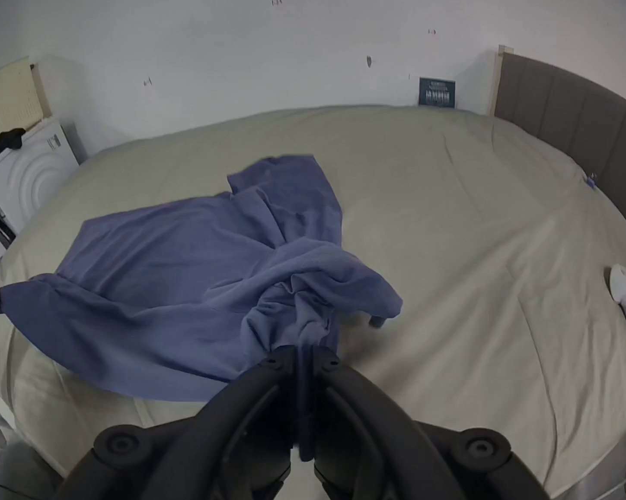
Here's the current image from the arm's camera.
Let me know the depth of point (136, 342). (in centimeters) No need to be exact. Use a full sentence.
Point (136, 342) sits 21 cm from the camera.
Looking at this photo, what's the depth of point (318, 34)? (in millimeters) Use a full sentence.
The camera sees point (318, 34) at a depth of 696 mm.
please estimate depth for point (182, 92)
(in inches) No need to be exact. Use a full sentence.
In camera coordinates, point (182, 92) has a depth of 33 in.
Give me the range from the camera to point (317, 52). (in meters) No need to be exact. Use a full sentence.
From the viewpoint of this photo, point (317, 52) is 0.75 m away.
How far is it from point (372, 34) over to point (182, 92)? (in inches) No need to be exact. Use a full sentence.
Taking depth into account, point (372, 34) and point (182, 92) are 33 in apart.
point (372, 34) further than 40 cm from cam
yes
